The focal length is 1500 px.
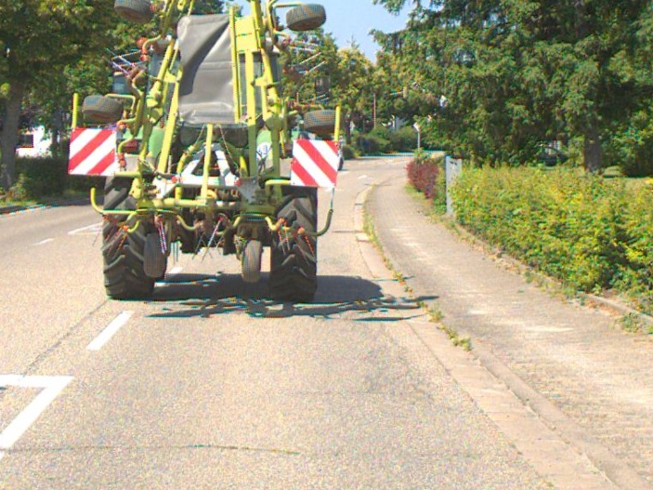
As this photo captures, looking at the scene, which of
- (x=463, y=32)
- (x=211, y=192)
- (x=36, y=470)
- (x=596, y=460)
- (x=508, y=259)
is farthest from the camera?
(x=463, y=32)

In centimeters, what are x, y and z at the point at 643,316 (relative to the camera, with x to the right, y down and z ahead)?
(286, 61, 1372)

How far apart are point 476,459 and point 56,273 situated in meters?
12.6

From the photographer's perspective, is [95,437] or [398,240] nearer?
[95,437]

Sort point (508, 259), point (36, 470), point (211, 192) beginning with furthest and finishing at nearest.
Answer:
1. point (508, 259)
2. point (211, 192)
3. point (36, 470)

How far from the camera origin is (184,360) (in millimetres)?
11682

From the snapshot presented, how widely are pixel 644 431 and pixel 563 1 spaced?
29022 millimetres

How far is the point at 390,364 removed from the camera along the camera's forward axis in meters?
11.6

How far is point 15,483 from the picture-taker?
7183 millimetres

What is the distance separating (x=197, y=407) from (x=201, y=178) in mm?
6710

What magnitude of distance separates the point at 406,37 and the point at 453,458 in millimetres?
30975

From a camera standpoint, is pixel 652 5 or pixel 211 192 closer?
pixel 211 192

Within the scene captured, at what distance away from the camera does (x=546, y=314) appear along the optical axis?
14.8 metres

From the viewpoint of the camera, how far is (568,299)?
51.2 feet

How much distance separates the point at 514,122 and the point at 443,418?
27.8m

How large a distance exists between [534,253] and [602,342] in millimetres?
7018

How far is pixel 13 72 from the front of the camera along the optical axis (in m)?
42.8

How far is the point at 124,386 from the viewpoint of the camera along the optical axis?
10332 millimetres

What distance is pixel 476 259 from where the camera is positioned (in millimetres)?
22153

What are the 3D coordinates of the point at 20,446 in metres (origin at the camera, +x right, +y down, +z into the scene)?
(-1.64, 1.03, 8.03)

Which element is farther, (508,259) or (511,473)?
(508,259)

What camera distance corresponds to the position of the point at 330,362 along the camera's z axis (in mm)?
11578

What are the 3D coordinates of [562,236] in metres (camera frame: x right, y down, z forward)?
(2.72, -0.10, 17.45)
